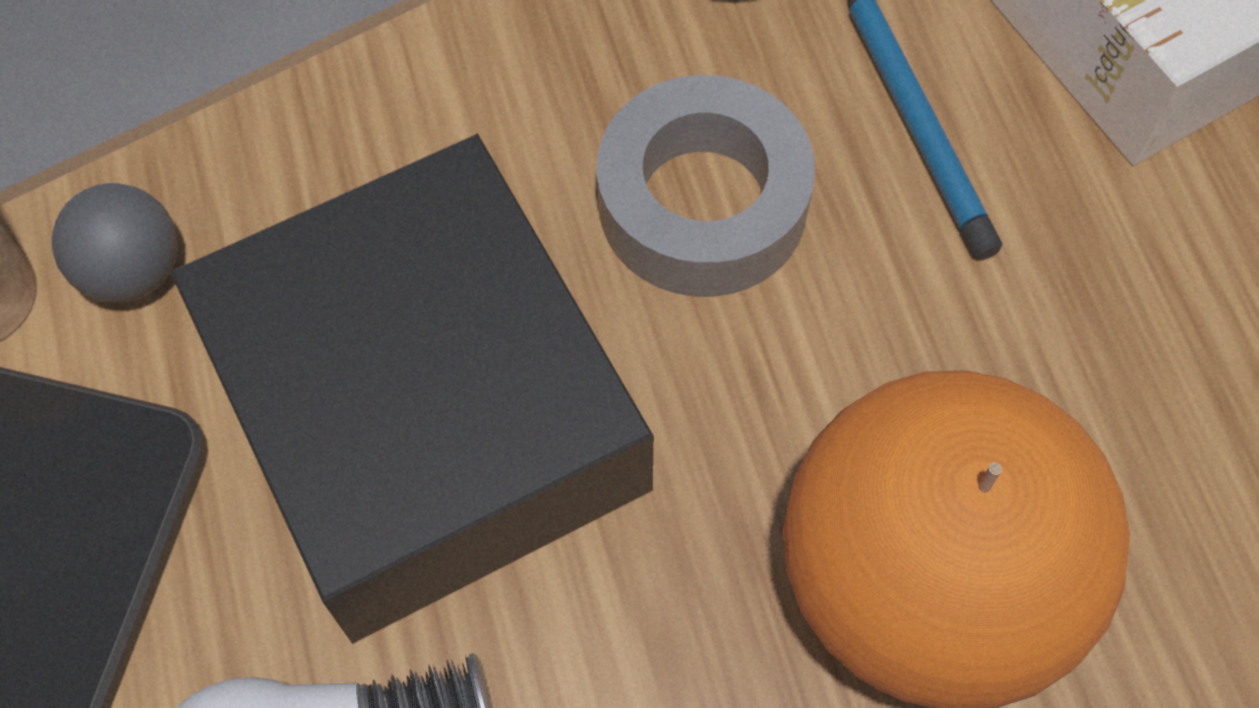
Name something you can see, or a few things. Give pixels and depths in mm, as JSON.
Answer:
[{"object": "box", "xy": [416, 385], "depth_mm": 342}, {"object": "ball", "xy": [114, 243], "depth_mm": 369}]

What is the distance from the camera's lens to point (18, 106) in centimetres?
41.2

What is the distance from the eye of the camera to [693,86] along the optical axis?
397mm

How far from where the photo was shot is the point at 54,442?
0.369 meters

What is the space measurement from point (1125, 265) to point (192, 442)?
0.786 ft

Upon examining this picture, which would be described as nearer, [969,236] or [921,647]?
[921,647]

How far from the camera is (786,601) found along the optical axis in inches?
14.16

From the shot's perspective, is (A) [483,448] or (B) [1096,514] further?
(A) [483,448]

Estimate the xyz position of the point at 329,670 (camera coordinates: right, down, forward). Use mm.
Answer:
(-69, 73, 354)

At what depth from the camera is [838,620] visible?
312mm

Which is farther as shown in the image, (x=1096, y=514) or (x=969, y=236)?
(x=969, y=236)

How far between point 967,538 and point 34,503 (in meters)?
0.216

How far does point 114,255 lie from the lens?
0.370 metres

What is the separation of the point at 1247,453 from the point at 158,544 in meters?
0.263

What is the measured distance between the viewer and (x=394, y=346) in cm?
34.6

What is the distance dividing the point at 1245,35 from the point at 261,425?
25.6cm

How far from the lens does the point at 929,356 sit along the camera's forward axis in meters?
0.385

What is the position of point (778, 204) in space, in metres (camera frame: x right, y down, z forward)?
(0.037, -0.037, 0.382)
